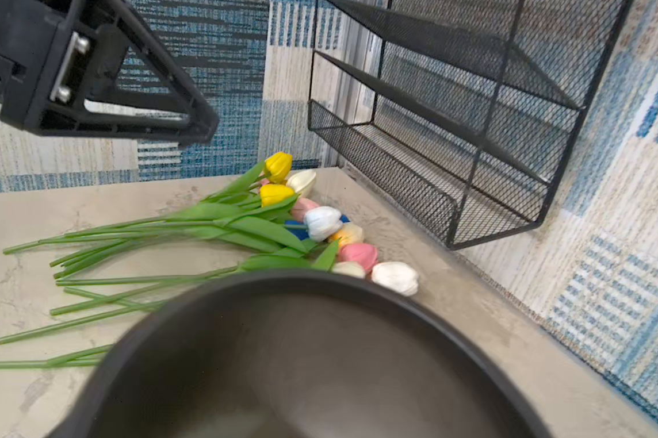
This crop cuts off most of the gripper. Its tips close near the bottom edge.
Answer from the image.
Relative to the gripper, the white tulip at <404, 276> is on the right.
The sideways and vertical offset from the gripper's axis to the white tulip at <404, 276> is 12.6 cm to the right and 14.2 cm down.
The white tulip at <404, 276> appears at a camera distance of 38.8 cm.
